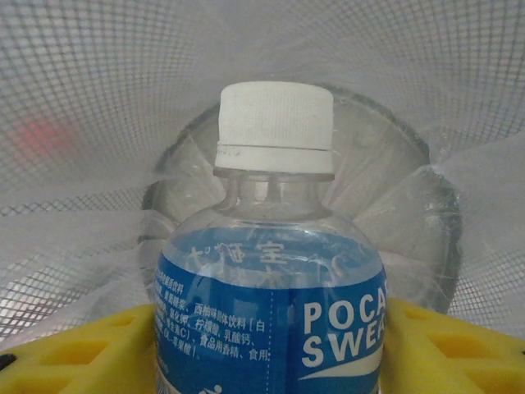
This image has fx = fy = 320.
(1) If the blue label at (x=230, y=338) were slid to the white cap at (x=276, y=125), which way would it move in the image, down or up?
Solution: Up.
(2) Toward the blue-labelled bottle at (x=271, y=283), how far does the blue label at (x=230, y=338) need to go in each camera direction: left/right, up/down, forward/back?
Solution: Right 0.8 centimetres, up 1.1 centimetres and forward 0.0 centimetres.
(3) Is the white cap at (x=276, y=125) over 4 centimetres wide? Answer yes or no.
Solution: No.
